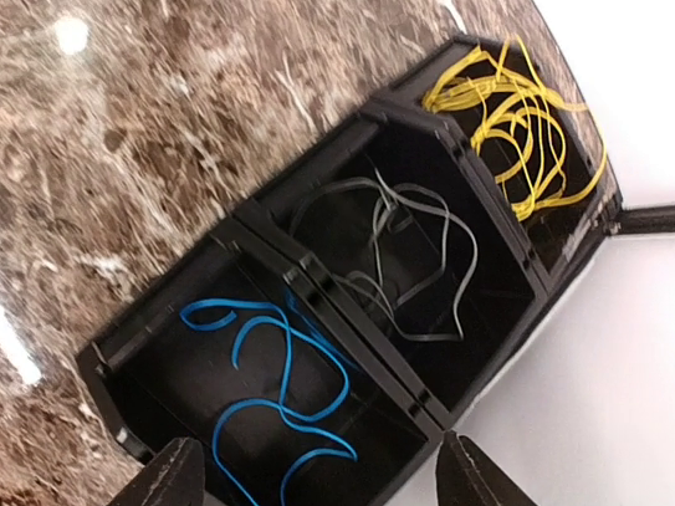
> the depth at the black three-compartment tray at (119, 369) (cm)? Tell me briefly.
Looks like 19.9 cm.
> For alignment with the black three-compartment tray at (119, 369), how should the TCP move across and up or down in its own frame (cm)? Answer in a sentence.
It's 10.4 cm left and 5.7 cm down.
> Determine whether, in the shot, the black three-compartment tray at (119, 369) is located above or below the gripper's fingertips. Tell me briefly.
In the shot, the black three-compartment tray at (119, 369) is above the gripper's fingertips.
